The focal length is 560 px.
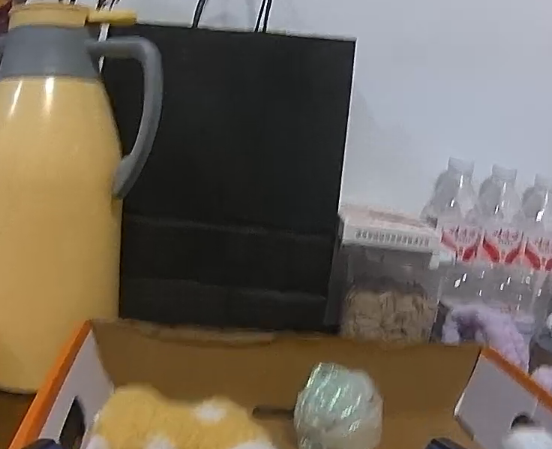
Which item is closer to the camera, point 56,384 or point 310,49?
point 56,384

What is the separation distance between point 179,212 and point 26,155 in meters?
0.199

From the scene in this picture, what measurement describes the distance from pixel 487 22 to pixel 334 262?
376mm

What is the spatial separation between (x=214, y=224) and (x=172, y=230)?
0.138 ft

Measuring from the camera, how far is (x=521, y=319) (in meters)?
0.583

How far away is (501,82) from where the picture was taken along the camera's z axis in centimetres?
66.9

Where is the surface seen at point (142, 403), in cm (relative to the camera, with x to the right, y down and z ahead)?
(-7.2, 9.5, 28.4)

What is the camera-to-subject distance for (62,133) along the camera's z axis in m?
0.399

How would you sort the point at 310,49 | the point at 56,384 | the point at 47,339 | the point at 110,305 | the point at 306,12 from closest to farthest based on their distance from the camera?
the point at 56,384 → the point at 47,339 → the point at 110,305 → the point at 310,49 → the point at 306,12

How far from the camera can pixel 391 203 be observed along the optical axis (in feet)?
2.247

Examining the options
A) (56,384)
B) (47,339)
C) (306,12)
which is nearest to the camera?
(56,384)

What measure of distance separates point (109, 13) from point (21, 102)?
0.098 m

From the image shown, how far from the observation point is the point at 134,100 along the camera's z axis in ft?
1.798

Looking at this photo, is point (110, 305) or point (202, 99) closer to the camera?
point (110, 305)

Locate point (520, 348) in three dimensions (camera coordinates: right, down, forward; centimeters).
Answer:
(23.8, 11.2, 49.7)

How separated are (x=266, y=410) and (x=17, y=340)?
0.673 feet

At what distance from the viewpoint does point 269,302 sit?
0.568m

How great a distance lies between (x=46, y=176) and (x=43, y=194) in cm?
1.4

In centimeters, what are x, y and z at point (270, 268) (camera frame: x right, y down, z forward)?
(-0.6, 4.4, 56.7)

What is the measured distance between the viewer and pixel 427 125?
67.3cm

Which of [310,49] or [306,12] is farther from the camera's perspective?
[306,12]

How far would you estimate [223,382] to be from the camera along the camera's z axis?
41.6 centimetres

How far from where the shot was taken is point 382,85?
0.661 meters
